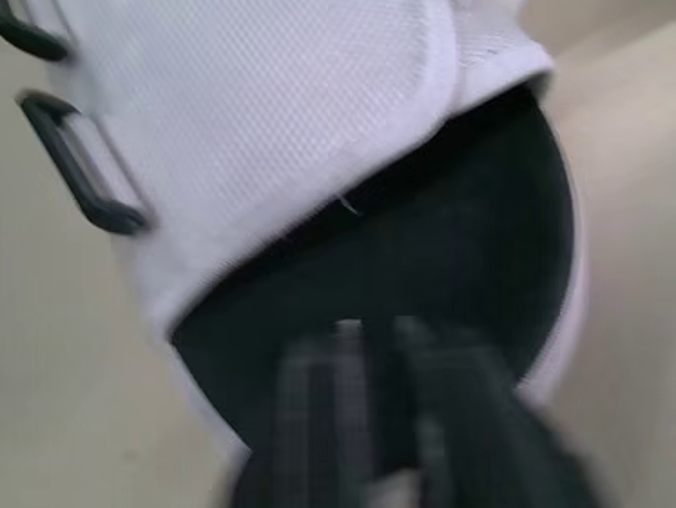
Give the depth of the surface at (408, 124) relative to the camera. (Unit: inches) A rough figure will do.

Roughly 4 in.

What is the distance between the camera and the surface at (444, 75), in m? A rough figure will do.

It's roughly 0.11 m from the lens.

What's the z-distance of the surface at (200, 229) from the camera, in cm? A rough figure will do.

Depth: 11 cm.

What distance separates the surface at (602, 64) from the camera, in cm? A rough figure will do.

About 17 cm from the camera.

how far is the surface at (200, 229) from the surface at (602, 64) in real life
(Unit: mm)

Estimated: 117 mm.

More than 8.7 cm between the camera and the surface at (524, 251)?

Yes

